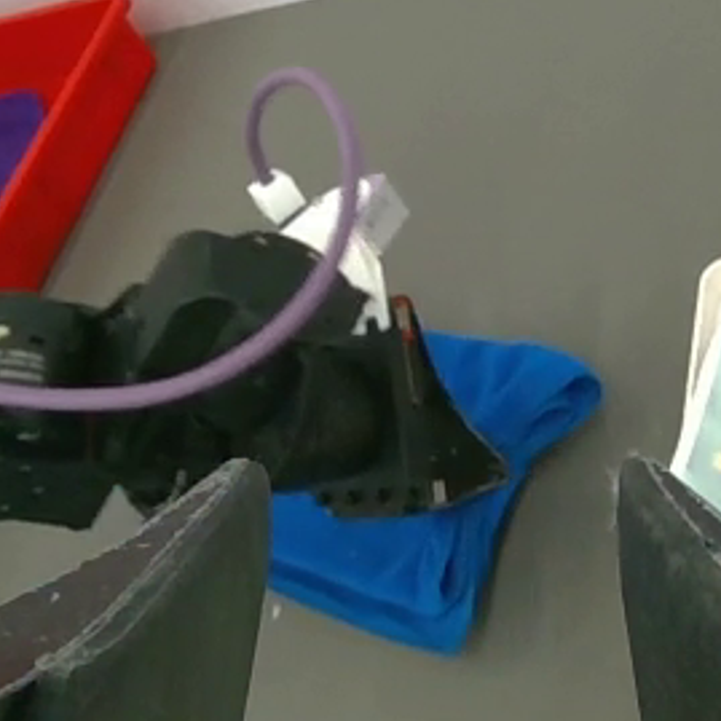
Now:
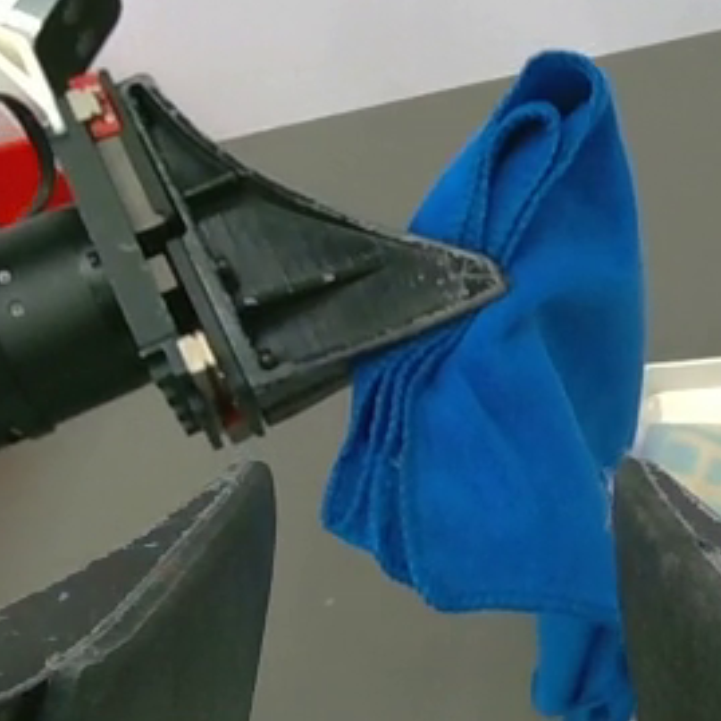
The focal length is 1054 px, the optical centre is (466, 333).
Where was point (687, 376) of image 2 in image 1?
out of view
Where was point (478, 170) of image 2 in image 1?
moved
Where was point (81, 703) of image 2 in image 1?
on the gripper
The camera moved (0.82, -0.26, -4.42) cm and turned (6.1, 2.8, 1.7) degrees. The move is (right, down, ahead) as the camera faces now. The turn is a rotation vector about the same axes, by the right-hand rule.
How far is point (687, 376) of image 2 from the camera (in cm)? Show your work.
Same point in image 1: out of view, so can't triangulate
Depth by eye ≈ 61.1 cm
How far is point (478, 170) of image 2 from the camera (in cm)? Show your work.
Same point in image 1: it moved, so can't triangulate
Depth by eye ≈ 30.7 cm
